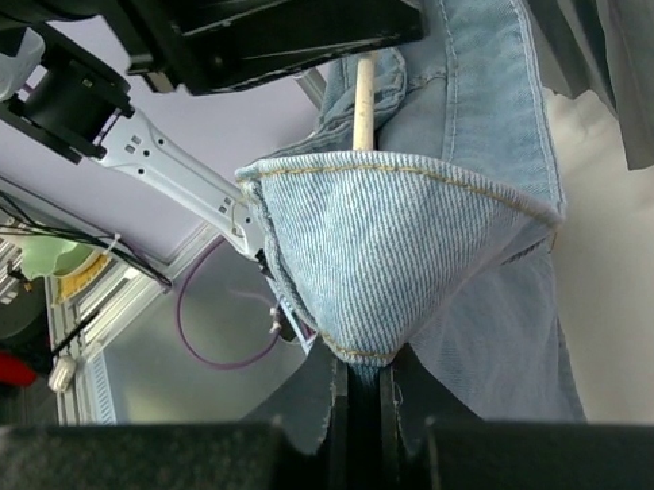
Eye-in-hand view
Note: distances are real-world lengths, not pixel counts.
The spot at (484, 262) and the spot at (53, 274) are 113 cm apart.
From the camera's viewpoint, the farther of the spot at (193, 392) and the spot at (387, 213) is the spot at (193, 392).
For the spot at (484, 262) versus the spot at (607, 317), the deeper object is the spot at (607, 317).
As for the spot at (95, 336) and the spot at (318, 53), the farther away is the spot at (95, 336).
